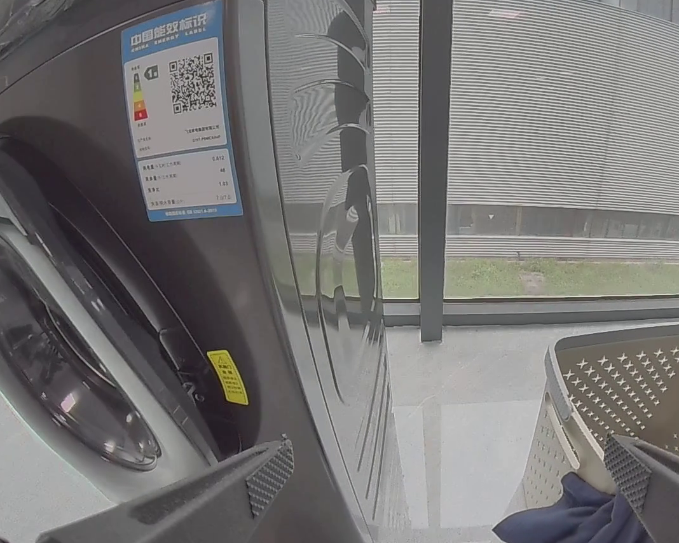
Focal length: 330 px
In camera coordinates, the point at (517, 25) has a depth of 67 centimeters.
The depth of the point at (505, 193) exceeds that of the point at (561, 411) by 56 centimeters.
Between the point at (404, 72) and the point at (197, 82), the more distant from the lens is the point at (404, 72).
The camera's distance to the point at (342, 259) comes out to 35 centimeters.
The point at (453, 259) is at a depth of 101 centimeters.
